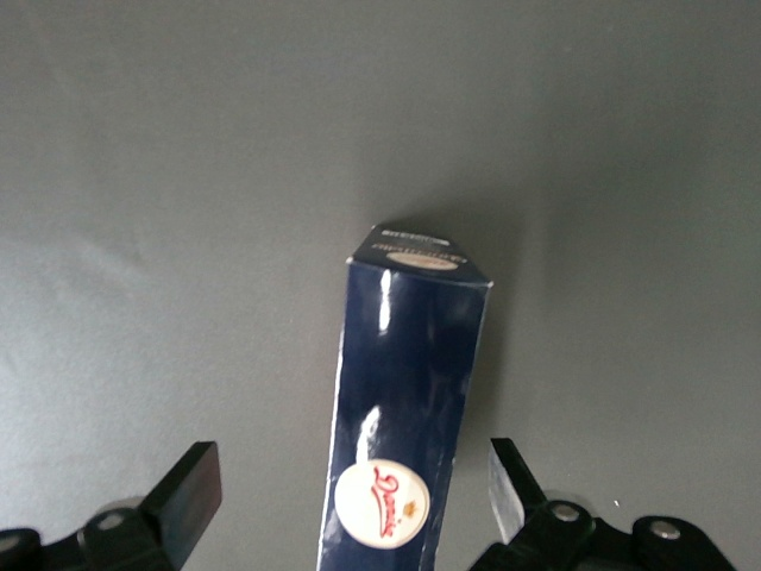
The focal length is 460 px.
- How long is a straight line from the fingertips to the box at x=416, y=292?
- 6.6cm.
